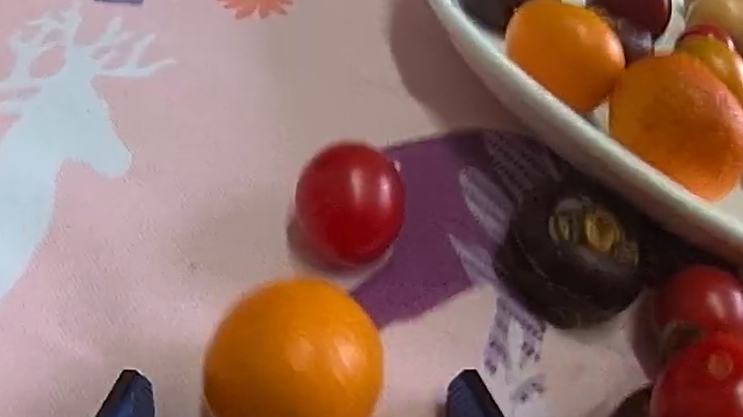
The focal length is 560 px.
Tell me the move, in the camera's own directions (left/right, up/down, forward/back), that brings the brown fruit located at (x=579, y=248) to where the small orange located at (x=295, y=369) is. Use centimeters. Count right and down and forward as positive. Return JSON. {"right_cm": -7.1, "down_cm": 2.1, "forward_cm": -3.0}
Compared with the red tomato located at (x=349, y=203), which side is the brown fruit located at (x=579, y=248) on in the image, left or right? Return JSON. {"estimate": "right"}
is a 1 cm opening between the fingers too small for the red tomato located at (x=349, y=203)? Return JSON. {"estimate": true}
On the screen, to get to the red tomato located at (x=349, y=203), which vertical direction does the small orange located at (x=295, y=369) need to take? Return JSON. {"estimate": "up"}
